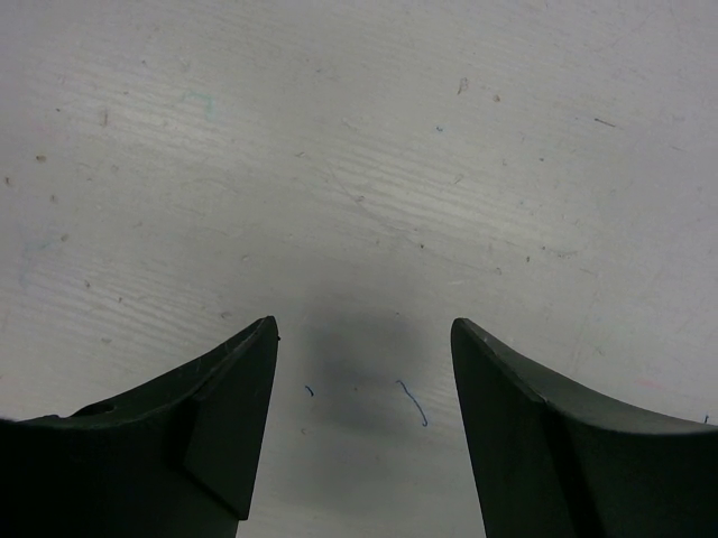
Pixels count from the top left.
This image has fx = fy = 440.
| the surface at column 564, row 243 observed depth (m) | 0.19 |
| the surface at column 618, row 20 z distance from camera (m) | 0.18 |
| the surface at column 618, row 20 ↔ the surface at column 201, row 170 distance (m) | 0.18 |
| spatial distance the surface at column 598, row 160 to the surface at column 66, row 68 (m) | 0.22 |
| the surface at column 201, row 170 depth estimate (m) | 0.18 |
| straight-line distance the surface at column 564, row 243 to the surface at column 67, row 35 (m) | 0.22 |
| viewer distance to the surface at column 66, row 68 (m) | 0.17 |
